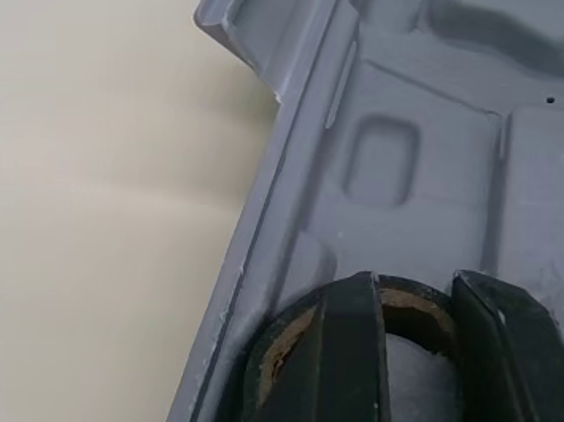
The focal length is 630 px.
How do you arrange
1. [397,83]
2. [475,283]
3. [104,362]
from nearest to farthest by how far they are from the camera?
1. [475,283]
2. [104,362]
3. [397,83]

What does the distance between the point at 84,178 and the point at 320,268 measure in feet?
0.18

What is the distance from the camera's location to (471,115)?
127 millimetres

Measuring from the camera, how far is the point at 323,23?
0.12 metres

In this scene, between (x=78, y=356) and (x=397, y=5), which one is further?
(x=397, y=5)

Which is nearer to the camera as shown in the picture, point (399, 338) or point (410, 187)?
point (399, 338)

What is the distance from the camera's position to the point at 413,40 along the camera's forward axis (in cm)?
13.8

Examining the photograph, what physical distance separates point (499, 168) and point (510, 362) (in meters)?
0.06

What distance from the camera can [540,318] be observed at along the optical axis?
3.03 inches

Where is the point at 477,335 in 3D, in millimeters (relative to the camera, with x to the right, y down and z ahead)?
(26, 17, 81)

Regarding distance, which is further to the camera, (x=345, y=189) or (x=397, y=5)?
(x=397, y=5)

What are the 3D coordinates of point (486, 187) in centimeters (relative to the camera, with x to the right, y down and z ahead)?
(3.9, -0.4, 11.7)

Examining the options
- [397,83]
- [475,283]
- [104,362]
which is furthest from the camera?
[397,83]

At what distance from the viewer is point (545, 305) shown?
0.10m

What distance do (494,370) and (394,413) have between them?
26 mm

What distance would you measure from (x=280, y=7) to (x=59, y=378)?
7.9cm

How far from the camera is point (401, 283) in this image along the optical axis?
0.327 feet

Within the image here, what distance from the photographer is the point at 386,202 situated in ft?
0.39

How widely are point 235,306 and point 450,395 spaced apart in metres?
0.04

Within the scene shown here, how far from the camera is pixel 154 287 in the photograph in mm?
120

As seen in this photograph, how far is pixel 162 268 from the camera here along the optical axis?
122 millimetres

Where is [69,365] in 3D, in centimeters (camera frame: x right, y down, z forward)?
(-3.6, 2.7, 11.2)

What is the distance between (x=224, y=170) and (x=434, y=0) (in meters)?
0.06
